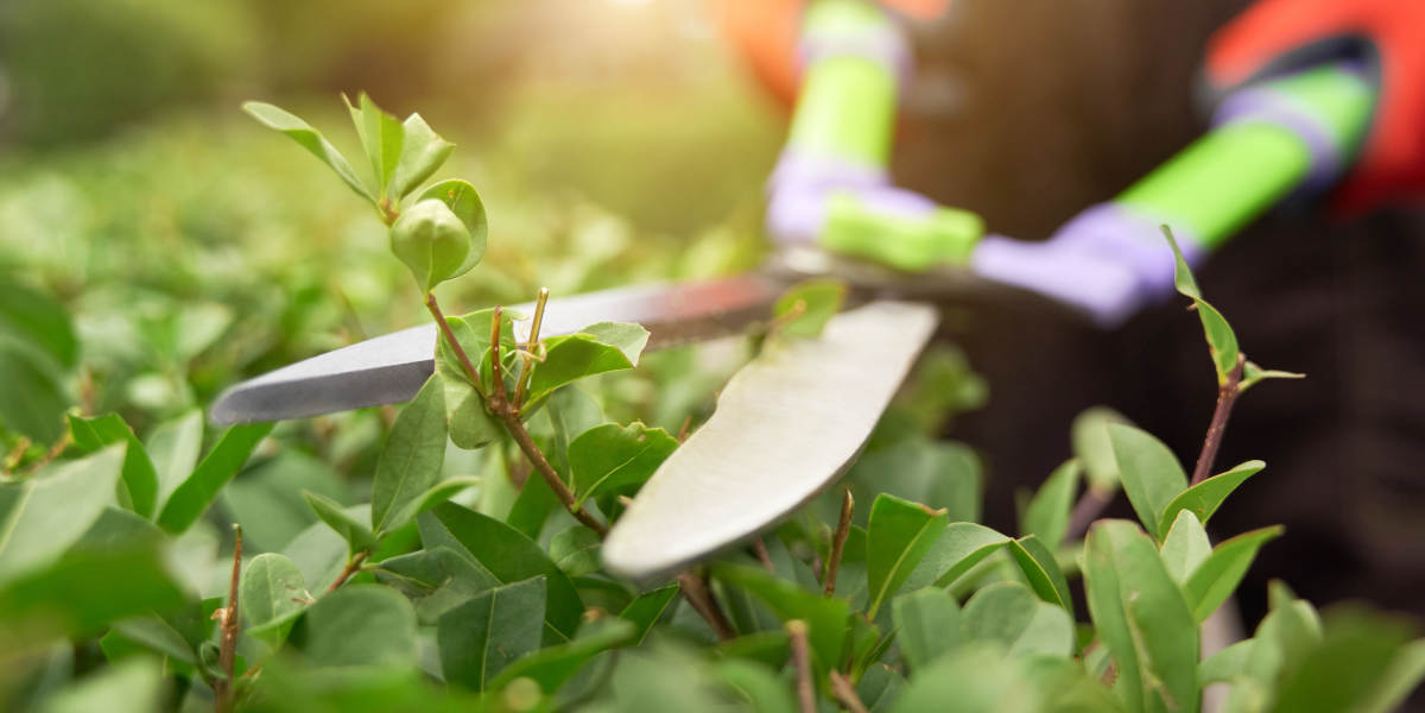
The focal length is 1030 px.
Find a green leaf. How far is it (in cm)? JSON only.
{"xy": [504, 559], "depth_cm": 28.7}
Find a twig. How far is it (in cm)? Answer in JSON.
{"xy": [525, 435], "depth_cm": 28.3}
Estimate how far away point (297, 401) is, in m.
0.295
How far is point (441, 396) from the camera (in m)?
0.279
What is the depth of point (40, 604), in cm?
19.0
